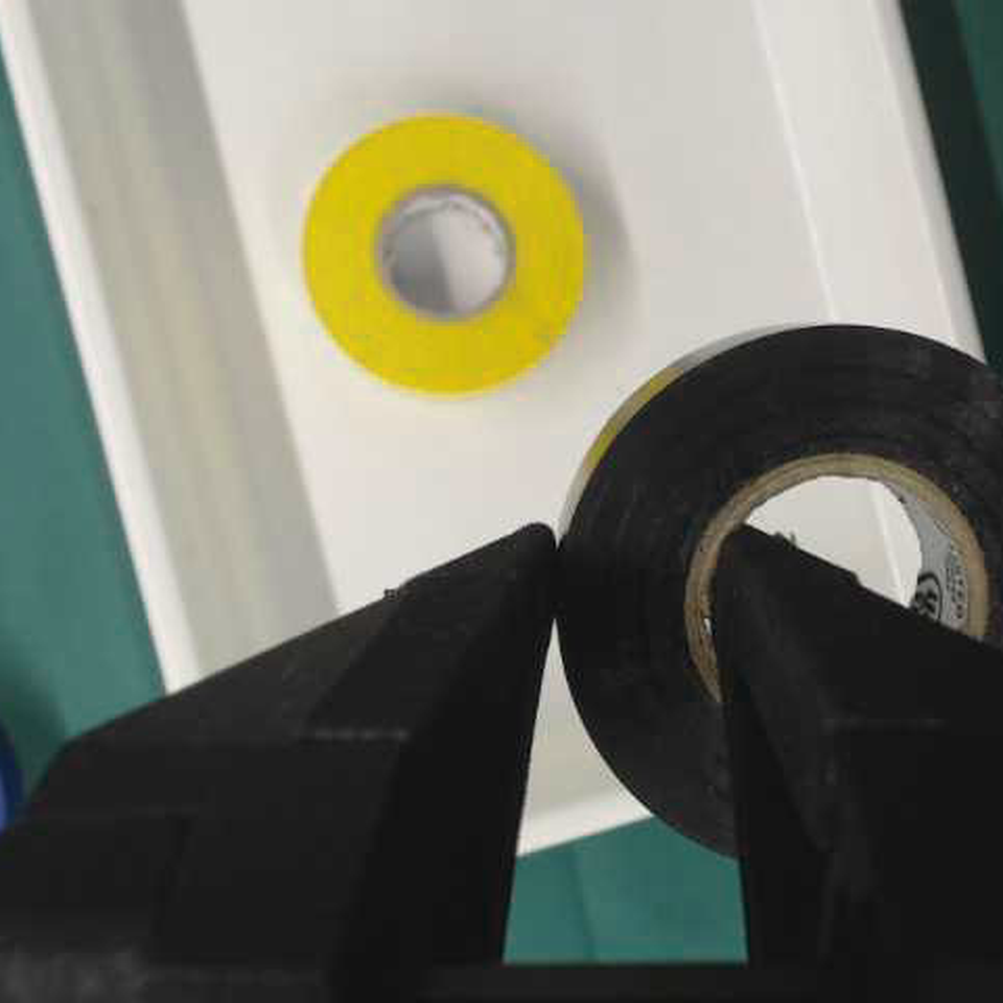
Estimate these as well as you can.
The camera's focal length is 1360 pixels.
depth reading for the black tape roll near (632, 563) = 0.15 metres
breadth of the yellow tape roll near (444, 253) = 0.07 metres
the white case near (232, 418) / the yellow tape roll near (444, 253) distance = 0.07 metres
